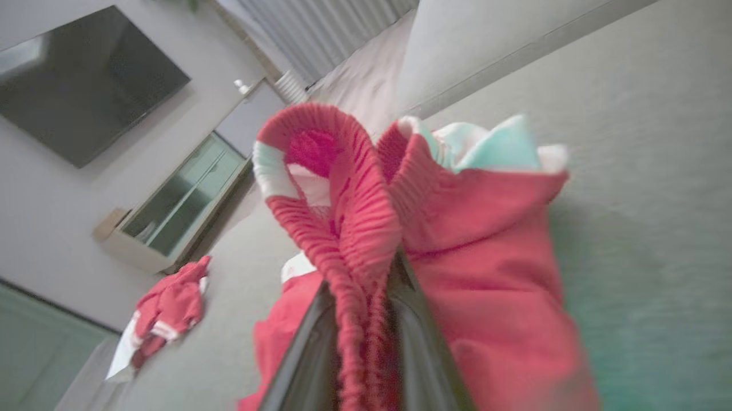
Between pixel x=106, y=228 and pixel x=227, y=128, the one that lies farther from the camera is pixel x=227, y=128.
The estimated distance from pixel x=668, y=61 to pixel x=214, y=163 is 2.41 m.
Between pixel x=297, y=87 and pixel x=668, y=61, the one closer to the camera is pixel x=668, y=61.
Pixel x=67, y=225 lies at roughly 1.62 m from the camera.
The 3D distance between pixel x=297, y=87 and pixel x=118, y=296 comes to 2.55 m.
